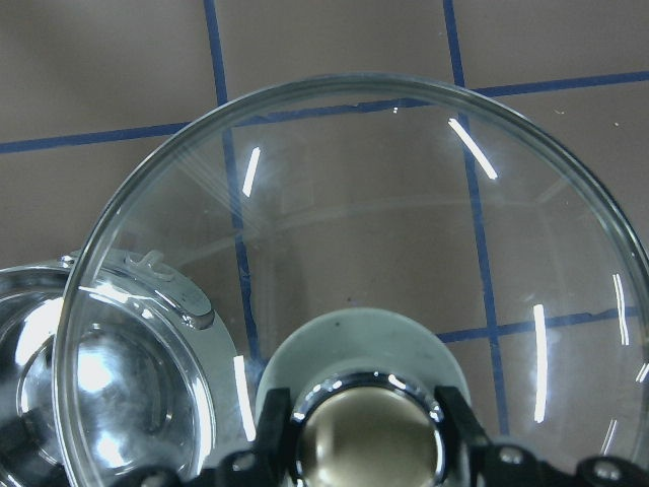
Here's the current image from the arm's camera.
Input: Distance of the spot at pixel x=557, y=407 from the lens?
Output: The spot at pixel x=557, y=407 sits about 46.5 cm away.
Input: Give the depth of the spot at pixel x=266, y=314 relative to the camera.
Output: I'd say 45.4 cm.
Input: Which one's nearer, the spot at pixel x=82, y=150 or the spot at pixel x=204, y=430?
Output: The spot at pixel x=204, y=430, I think.
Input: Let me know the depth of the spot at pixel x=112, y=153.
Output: Around 44.8 cm.
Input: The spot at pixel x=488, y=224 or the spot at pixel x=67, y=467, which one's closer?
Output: It's the spot at pixel x=67, y=467.
